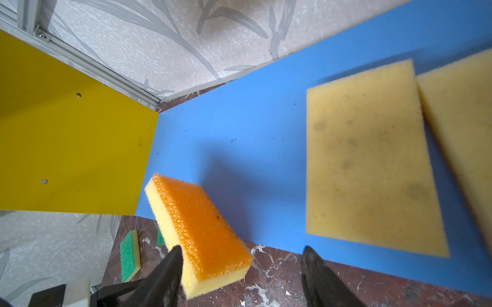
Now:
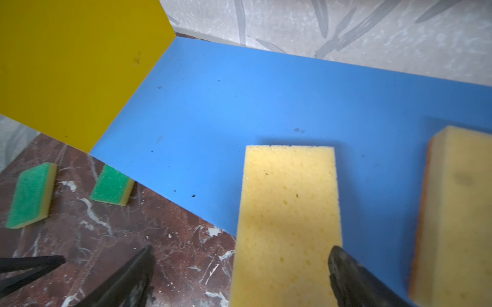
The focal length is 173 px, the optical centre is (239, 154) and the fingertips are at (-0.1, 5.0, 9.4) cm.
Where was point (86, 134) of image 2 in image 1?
[128, 204]
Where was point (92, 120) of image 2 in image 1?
[129, 194]
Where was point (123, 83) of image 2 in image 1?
[137, 163]
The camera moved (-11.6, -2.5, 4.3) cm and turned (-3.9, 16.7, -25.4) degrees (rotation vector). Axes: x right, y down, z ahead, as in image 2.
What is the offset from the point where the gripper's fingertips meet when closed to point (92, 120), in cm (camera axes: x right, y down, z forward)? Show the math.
In image 1: (129, 194)
Lens distortion: small
With the camera's turn undone = (129, 194) rotated by (3.9, -16.7, 25.4) degrees = (34, 113)
Disparity in x = 34 - 92 = -58 px
Pixels from centre = 34 - 239 = -205 px
Depth = (focal length · move right - pixels from centre · move ahead) / disparity = (173 · (-11.6) - (-205) · 4.3) / (-58) = (-2006.8 - (-881.5)) / (-58) = -1125.3 / (-58) = 19.4 cm
Right of the camera = (x - centre x) · depth / focal length = (92 - 239) · 19.4 / 173 = -16.5 cm
Down from the camera = (y - centre y) · depth / focal length = (120 - 154) · 19.4 / 173 = -3.8 cm
Offset = (right, down, depth) - fingertips = (-16.5, -3.8, 19.4) - (-0.1, 5.0, 9.4) = (-16.4, -8.8, 10.0) cm
Would the fingertips close on that exact spot? no
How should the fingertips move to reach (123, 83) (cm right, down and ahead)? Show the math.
In image 1: (137, 163)
Lens distortion: small
With the camera's turn undone = (137, 163) rotated by (3.9, -16.7, 25.4) degrees = (64, 82)
Disparity in x = 64 - 123 = -59 px
Pixels from centre = 64 - 239 = -175 px
Depth = (focal length · move right - pixels from centre · move ahead) / disparity = (173 · (-11.6) - (-175) · 4.3) / (-59) = (-2006.8 - (-752.5)) / (-59) = -1254.3 / (-59) = 21.3 cm
Right of the camera ≈ -14.2 cm
Down from the camera ≈ -8.3 cm
Offset = (right, down, depth) - fingertips = (-14.2, -8.3, 21.3) - (-0.1, 5.0, 9.4) = (-14.1, -13.3, 11.9) cm
Would the fingertips close on that exact spot? no
